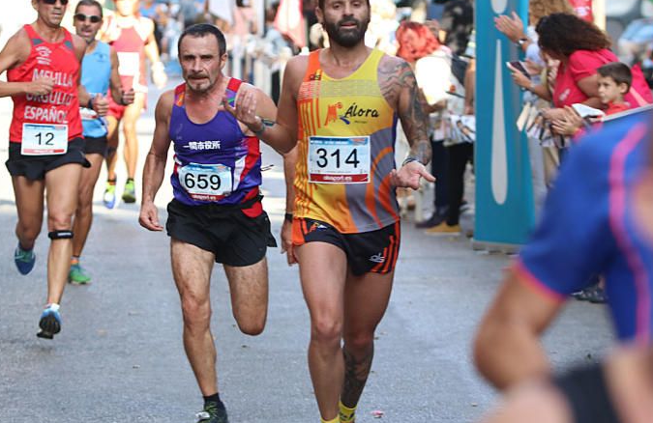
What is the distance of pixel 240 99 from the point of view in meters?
7.17

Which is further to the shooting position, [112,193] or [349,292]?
[112,193]

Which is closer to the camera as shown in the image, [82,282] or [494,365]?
[494,365]

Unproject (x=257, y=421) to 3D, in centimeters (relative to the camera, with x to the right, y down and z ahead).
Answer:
(-31, 94, 794)

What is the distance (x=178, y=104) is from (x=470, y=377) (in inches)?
84.9

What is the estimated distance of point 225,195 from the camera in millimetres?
7852

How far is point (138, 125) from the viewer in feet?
94.3

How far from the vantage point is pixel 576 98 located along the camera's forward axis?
10.8 m

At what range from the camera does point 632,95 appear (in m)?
10.4

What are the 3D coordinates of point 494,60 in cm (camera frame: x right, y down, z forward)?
(134, -121, 1420)

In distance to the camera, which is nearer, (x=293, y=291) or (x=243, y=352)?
(x=243, y=352)

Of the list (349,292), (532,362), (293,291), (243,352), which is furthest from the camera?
(293,291)

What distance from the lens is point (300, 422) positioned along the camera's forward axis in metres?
7.92

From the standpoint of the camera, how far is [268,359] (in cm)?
953

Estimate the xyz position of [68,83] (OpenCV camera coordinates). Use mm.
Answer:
(-1576, -782, 10806)

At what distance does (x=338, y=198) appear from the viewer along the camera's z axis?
22.9 ft

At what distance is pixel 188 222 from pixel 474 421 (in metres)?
1.54

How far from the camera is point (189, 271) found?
299 inches

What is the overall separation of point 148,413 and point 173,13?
4515cm

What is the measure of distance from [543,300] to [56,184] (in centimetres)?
813

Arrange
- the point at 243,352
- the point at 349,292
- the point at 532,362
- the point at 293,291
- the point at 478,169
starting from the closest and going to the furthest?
the point at 532,362 < the point at 349,292 < the point at 243,352 < the point at 293,291 < the point at 478,169

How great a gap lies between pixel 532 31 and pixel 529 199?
1.60 meters

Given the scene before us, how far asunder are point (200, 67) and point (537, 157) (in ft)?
20.3
